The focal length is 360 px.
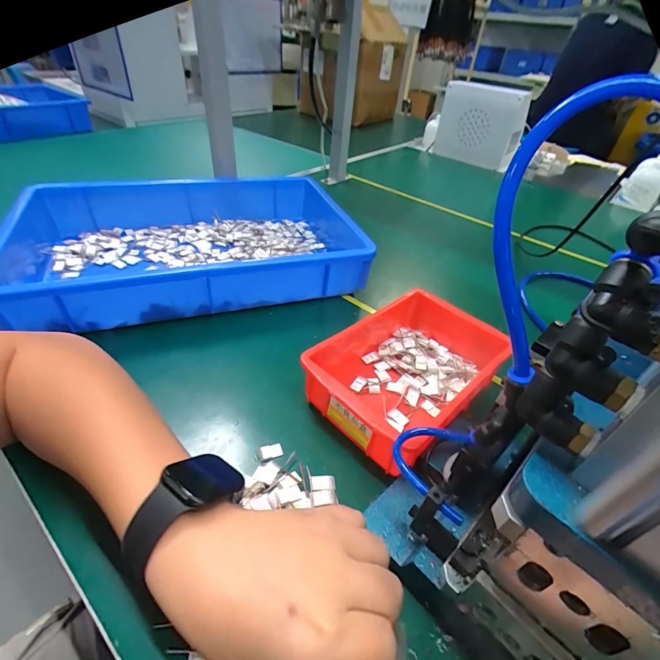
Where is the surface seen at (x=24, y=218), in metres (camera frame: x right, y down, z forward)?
(-0.458, -0.167, 0.545)

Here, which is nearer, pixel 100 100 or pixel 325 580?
pixel 325 580

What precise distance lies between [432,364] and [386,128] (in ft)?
4.723

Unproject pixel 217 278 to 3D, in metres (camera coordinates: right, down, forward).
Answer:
(-0.126, -0.058, 0.408)

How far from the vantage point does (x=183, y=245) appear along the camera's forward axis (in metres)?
0.559

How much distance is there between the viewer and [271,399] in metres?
0.401

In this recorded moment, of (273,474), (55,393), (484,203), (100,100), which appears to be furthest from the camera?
(484,203)

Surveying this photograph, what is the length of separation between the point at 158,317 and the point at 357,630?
371 millimetres

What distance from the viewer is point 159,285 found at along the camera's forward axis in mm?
389

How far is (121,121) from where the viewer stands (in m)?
0.925

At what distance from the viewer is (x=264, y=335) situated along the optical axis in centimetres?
44.5

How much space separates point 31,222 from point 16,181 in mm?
391

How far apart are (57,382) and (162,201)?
438mm

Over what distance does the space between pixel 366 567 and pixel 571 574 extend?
0.104m

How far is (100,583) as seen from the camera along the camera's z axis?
0.244 metres

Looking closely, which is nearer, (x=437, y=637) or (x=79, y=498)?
(x=437, y=637)

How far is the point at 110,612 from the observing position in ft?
0.764

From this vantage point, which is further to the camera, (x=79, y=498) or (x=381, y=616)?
(x=79, y=498)

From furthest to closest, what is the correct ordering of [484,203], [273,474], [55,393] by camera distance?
[484,203]
[273,474]
[55,393]

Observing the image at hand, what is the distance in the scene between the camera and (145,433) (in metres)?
0.272

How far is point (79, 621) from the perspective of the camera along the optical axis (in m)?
0.389

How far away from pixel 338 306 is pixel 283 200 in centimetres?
28.7

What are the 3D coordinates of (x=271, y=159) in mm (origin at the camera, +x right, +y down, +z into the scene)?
(-177, -520, 1108)
